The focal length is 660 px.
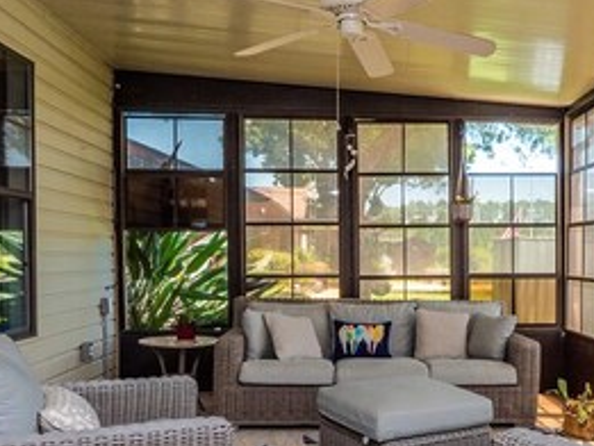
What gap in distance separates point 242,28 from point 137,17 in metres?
0.66

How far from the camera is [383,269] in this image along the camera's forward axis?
5.84 meters

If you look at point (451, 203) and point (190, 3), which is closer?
point (190, 3)

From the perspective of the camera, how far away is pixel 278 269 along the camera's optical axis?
590 cm

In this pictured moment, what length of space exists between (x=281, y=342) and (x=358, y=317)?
0.64 meters

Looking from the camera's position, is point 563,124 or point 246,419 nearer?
point 246,419

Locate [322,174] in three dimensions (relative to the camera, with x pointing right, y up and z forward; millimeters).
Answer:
(265, 417, 5933)

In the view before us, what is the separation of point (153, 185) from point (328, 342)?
2.16 metres

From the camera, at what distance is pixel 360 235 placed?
5.87m

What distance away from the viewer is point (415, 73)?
511 centimetres

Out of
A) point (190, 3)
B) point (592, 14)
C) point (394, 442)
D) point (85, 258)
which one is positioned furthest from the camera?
point (85, 258)

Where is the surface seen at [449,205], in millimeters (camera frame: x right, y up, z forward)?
(1404, 148, 5824)

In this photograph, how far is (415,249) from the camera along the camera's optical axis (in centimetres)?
582

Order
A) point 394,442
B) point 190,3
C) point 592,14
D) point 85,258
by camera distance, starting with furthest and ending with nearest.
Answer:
1. point 85,258
2. point 190,3
3. point 592,14
4. point 394,442

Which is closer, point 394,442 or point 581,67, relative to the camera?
point 394,442

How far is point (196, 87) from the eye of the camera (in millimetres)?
5987

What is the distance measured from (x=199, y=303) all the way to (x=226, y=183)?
107cm

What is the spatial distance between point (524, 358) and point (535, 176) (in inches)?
85.2

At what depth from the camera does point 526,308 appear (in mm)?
5645

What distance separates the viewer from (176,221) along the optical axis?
597 centimetres

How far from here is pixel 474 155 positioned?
584cm

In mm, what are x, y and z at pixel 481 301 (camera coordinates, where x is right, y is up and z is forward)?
(1556, -659, 5271)

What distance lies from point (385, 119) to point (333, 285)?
1.55 m
